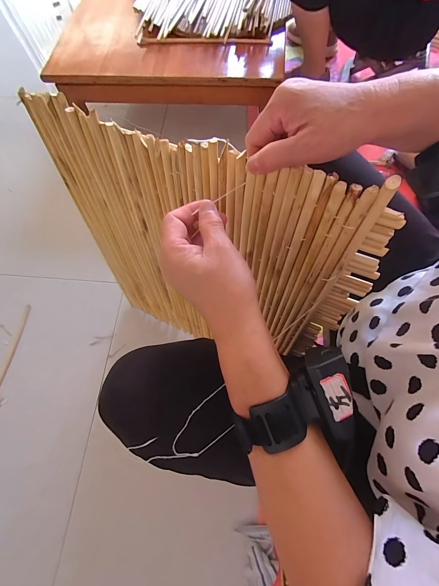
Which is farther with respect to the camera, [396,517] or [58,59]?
[58,59]

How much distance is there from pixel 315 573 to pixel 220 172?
1.083 feet

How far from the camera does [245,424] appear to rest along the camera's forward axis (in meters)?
0.20

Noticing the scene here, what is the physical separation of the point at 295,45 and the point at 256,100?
0.68m

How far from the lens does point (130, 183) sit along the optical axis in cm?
34.4

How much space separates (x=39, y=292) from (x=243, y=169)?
79.2cm

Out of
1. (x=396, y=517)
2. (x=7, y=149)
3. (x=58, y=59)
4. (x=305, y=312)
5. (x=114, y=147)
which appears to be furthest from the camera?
(x=7, y=149)

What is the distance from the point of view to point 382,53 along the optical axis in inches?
33.07

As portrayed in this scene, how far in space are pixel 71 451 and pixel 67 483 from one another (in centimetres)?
6.5

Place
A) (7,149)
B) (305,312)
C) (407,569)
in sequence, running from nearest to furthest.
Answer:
(407,569) → (305,312) → (7,149)

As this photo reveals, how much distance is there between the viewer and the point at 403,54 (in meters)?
0.83

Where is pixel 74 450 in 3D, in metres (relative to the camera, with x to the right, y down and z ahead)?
(-0.361, 0.393, 0.644)

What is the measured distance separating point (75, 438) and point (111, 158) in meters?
0.67

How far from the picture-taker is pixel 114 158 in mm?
326

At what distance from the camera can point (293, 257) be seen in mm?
302

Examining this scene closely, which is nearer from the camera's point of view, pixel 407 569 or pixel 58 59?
pixel 407 569

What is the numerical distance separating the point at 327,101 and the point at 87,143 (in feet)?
0.93

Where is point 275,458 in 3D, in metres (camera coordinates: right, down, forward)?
(0.041, 0.121, 0.189)

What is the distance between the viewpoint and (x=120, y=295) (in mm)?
766

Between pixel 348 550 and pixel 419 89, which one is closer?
pixel 348 550

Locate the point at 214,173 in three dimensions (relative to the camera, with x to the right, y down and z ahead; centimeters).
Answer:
(-0.5, -12.2, 26.5)

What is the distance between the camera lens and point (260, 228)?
0.949 feet

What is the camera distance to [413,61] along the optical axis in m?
0.85
